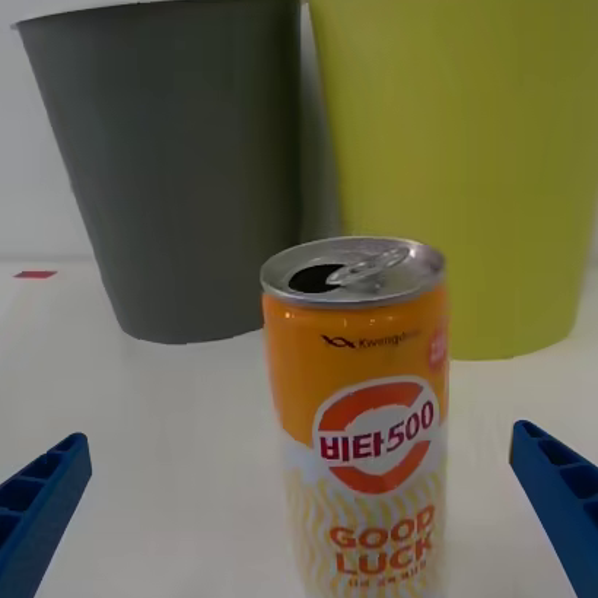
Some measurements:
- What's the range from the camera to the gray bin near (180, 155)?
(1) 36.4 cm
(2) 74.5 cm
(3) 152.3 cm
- 1
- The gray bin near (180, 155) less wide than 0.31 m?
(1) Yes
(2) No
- 1
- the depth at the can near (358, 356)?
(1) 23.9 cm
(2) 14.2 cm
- 2
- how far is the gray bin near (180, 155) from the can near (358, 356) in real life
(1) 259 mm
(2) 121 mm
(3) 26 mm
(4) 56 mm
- 1
